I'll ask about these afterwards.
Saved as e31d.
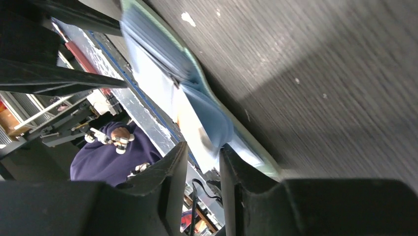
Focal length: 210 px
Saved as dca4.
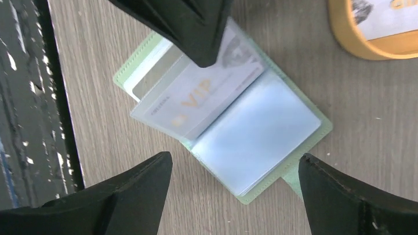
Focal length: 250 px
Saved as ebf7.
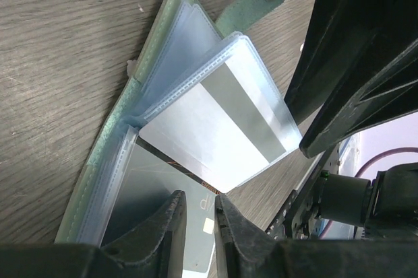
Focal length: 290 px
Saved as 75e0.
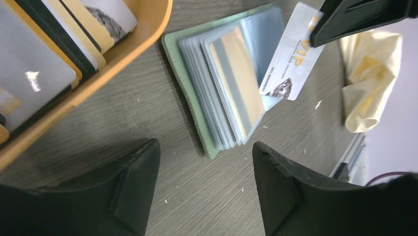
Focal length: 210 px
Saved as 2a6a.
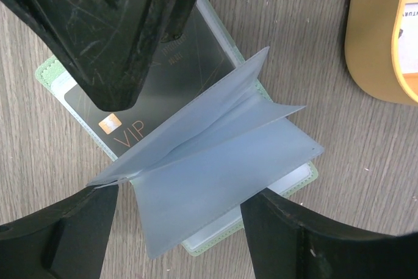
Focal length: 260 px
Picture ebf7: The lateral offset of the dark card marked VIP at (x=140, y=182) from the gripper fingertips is 0.026 m left.
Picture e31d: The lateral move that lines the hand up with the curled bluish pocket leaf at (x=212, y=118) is 0.007 m right.
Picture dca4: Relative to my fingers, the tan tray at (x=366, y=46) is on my right.
